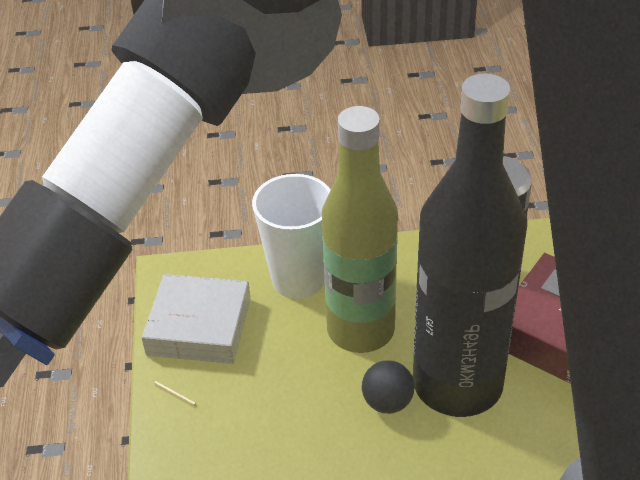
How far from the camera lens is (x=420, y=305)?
783mm

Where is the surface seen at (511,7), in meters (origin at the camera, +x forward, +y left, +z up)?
(2.559, -0.472, 0.573)

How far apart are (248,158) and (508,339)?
143.9cm

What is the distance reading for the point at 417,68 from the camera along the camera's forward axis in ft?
7.850

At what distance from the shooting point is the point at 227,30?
18.64 inches

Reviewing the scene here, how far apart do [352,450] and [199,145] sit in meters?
1.476

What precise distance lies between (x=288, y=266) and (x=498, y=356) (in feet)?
0.673

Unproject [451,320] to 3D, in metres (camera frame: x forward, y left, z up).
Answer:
(0.761, -0.097, -0.059)

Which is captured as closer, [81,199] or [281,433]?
[81,199]

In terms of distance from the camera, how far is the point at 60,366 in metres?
1.809

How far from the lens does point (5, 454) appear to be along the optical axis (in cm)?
168.4

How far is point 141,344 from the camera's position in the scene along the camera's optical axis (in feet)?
2.977

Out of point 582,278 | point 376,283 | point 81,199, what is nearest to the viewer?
point 582,278

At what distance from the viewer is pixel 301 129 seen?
2250mm

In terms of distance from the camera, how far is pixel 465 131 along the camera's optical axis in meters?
0.670

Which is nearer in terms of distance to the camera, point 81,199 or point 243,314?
point 81,199

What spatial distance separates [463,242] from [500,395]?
0.649 feet
